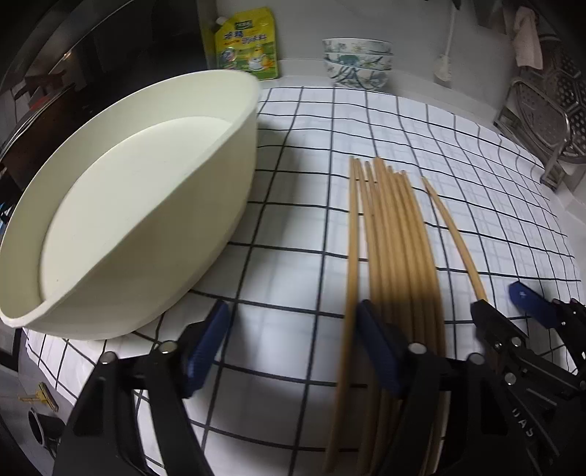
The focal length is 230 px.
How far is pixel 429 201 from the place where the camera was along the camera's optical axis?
0.17 metres

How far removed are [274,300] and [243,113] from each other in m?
0.10

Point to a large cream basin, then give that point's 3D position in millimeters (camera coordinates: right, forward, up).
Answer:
(121, 205), at (-145, 146, 34)

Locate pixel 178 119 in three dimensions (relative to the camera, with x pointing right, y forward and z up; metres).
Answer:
(-0.144, 0.224, 0.159)

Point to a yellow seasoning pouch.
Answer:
(249, 45)

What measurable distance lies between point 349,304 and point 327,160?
5.31 inches

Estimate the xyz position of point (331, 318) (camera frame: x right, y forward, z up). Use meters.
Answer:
(0.022, 0.121, -0.041)

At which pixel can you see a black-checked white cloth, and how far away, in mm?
(300, 205), 167 mm

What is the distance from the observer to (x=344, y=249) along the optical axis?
0.15 m

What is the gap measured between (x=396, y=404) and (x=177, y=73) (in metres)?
0.58

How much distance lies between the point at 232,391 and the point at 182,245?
3.16 inches

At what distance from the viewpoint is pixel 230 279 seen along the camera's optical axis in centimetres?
13.6

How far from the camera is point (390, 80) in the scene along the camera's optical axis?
34.5 centimetres

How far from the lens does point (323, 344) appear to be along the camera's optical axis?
0.369 ft

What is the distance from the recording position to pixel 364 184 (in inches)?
6.99

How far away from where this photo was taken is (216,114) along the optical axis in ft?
0.68

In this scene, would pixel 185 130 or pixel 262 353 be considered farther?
pixel 185 130

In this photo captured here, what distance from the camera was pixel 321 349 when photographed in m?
0.11

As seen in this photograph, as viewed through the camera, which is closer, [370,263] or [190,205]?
[190,205]

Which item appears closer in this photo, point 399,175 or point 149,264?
point 149,264
